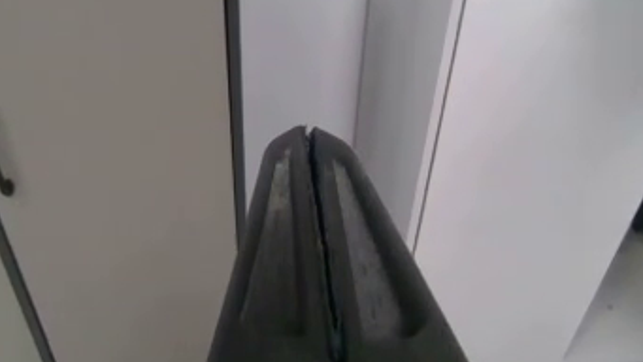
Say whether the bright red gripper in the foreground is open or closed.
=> Closed, but it's black, not red.
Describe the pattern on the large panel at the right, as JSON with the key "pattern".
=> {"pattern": "plain"}
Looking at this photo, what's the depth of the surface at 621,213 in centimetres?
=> 64.8 cm
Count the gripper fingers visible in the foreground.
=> Two fingers.
